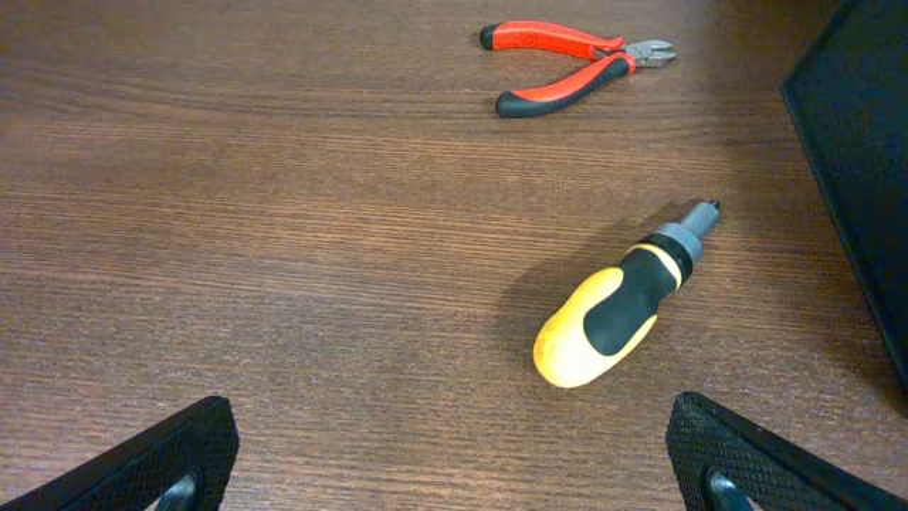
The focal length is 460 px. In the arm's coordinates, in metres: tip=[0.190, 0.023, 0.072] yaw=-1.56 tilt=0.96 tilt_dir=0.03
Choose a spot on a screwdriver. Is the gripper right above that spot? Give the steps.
Screwdriver: at (603, 320)
Where the gripper would land: (460, 460)
Gap right in the picture ≈ 0.051 m
Gap up in the picture ≈ 0.042 m
Picture right, in the arm's axes = (cos(yaw), sin(yaw)) = (cos(-1.56), sin(-1.56)) = (0.011, -1.000)
Picture up, in the arm's axes = (-sin(yaw), cos(yaw)) = (1.000, 0.011)
Move = gap right × picture right + gap up × picture up = 0.051 × (0.011, -1.000) + 0.042 × (1.000, 0.011) = (0.043, -0.051) m
Goal = tip + move = (0.190, 0.023) + (0.043, -0.051) = (0.233, -0.028) m
Distance to move = √(0.043² + (-0.051)²) = 0.067 m
Lined up (within 0.02 m)? 0.067 ≥ 0.02, so no
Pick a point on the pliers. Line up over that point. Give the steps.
Pliers: at (619, 58)
Where the gripper would land: (460, 460)
Gap right in the picture ≈ 0.088 m
Gap up in the picture ≈ 0.201 m
Picture right, in the arm's axes = (cos(yaw), sin(yaw)) = (cos(-1.56), sin(-1.56)) = (0.011, -1.000)
Picture up, in the arm's axes = (-sin(yaw), cos(yaw)) = (1.000, 0.011)
Move = gap right × picture right + gap up × picture up = 0.088 × (0.011, -1.000) + 0.201 × (1.000, 0.011) = (0.202, -0.086) m
Goal = tip + move = (0.190, 0.023) + (0.202, -0.086) = (0.392, -0.063) m
Distance to move = √(0.202² + (-0.086)²) = 0.220 m
Lined up to begin with (within 0.02 m)? 0.220 ≥ 0.02, so no
